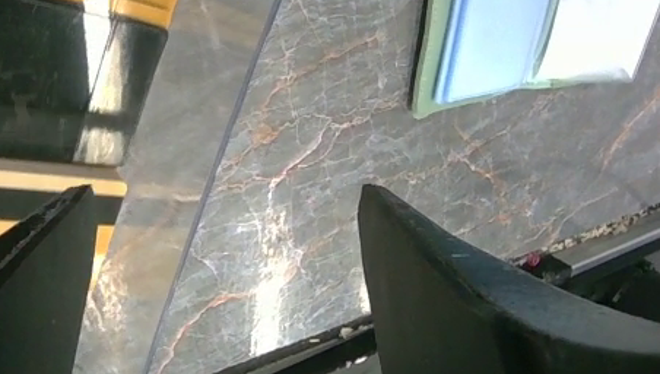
Q1. what is distance of the point at (187, 193) to the camera
a) 13.4 cm
b) 101.5 cm
c) 51.6 cm
d) 26.3 cm
A1. d

Q2. what is distance of the point at (373, 178) to the camera
a) 81.8 cm
b) 21.0 cm
c) 52.0 cm
d) 33.0 cm
A2. d

Q3. what is distance of the point at (390, 216) to the camera
a) 4.8 cm
b) 20.6 cm
c) 7.8 cm
d) 12.7 cm
A3. d

Q4. what is distance of the point at (552, 67) to the camera
a) 22.6 cm
b) 35.9 cm
c) 56.9 cm
d) 14.3 cm
A4. b

